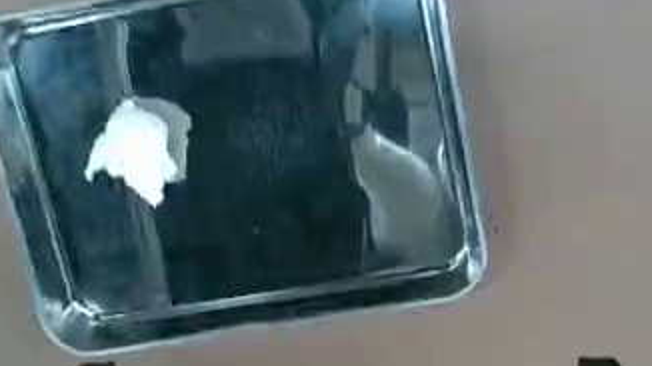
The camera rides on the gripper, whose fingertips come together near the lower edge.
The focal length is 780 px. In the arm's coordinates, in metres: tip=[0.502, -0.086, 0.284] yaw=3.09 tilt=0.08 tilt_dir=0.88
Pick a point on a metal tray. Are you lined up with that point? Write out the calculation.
Metal tray: pixel (327, 195)
Spot straight below the gripper: (408, 101)
Error right in the picture ≈ -0.047 m
Error up in the picture ≈ -0.055 m
Picture right, in the arm's axes = (cos(yaw), sin(yaw)) = (cos(3.09), sin(3.09)) = (-0.999, 0.052)
Picture up, in the arm's axes = (-sin(yaw), cos(yaw)) = (-0.052, -0.999)
Move = error right × picture right + error up × picture up = -0.047 × (-0.999, 0.052) + (-0.055) × (-0.052, -0.999) = (0.050, 0.053) m
New position = tip + move = (0.502, -0.086) + (0.050, 0.053) = (0.552, -0.033) m
Distance to move = √(0.050² + 0.053²) = 0.073 m
Lined up (within 0.02 m)? 0.073 ≥ 0.02, so no
